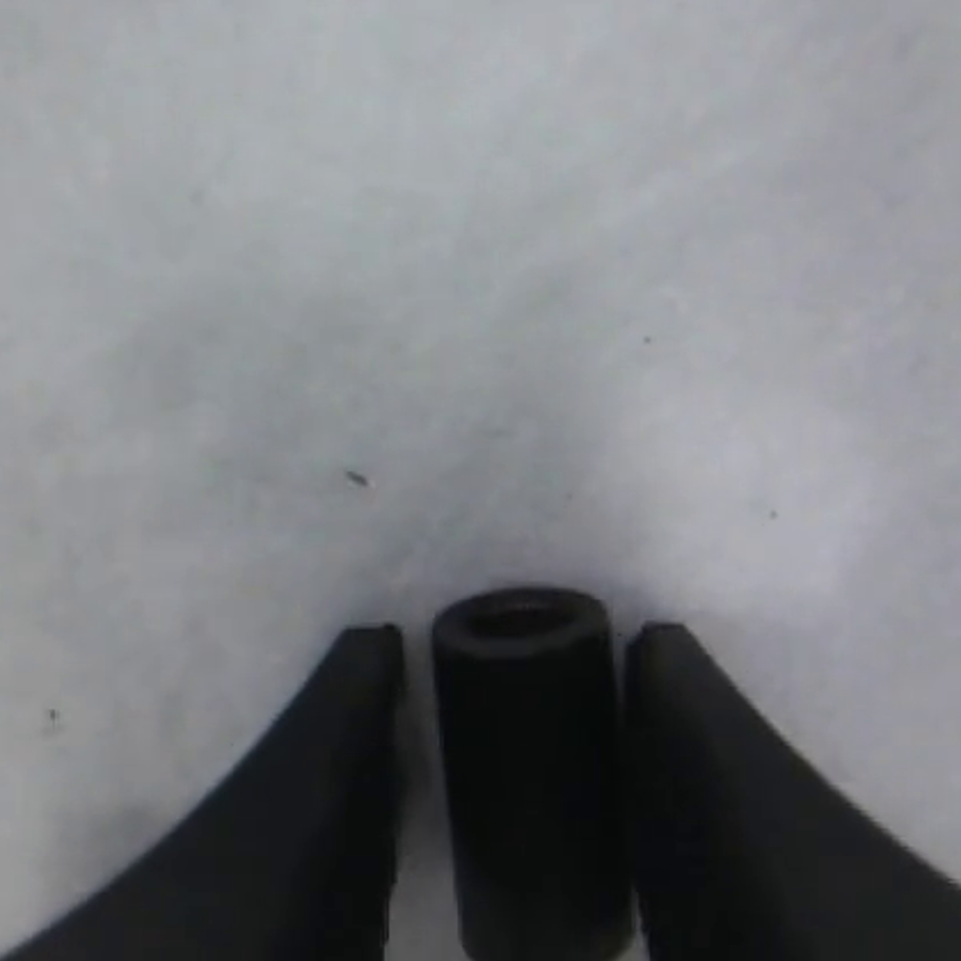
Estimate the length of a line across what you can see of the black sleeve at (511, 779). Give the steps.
Physical size: about 1.7 cm
Endpoints: (443, 785), (619, 771)
Apparent size = sqrt((619 - 443)^2 + (785 - 771)^2) = 177 px
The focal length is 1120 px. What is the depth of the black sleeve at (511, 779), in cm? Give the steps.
Depth = focal length * physical size / apparent size = 1120 * 1.7 / 177 = 10.8 cm
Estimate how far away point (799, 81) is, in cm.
11.1
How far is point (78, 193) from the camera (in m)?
0.110
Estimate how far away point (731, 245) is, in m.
0.114
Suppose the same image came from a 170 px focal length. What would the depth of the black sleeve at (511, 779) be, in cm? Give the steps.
Depth = focal length * physical size / apparent size = 170 * 1.7 / 177 = 1.6 cm
